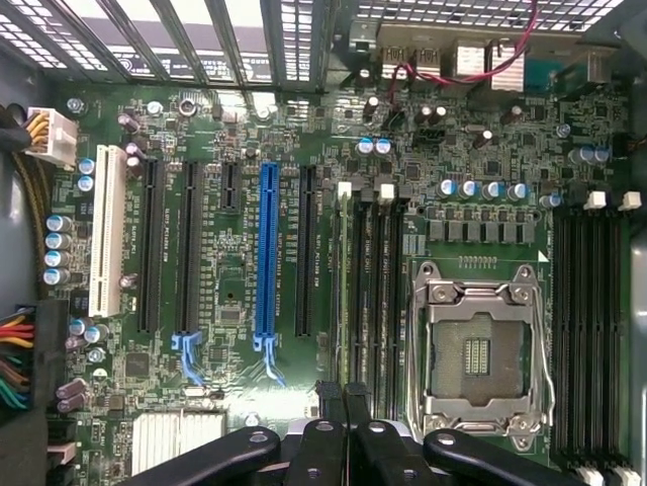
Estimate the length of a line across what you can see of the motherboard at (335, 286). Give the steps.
True size ≈ 31.7 cm
Endpoints: (51, 286), (625, 286)
Size in pixels = 625 − 51 = 574 px
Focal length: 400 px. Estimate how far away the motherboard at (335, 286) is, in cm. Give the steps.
Depth = focal length × true size ÷ size in pixels = 400 × 31.7 ÷ 574 = 22.1 cm
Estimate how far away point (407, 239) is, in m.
0.220
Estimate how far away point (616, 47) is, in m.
0.199
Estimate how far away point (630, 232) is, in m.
0.228
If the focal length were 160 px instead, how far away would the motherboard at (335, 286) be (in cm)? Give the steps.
Depth = focal length × true size ÷ size in pixels = 160 × 31.7 ÷ 574 = 8.8 cm
